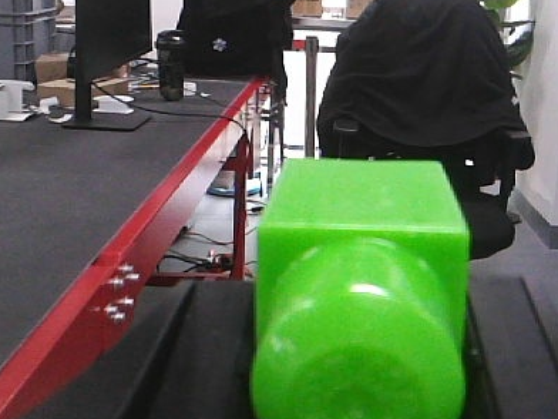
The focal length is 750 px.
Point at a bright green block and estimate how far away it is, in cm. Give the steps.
Location: (363, 241)
Opposite edges: (257, 326), (461, 333)
Size in the image = √((461 - 257)² + (333 - 326)²) = 204 px
Physical size ≈ 2.5 cm
Depth = focal length × physical size / size in the image = 750 × 2.5 / 204 = 9.2 cm
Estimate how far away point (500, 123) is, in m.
2.292
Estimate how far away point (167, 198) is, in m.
1.290
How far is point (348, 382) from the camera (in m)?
0.086
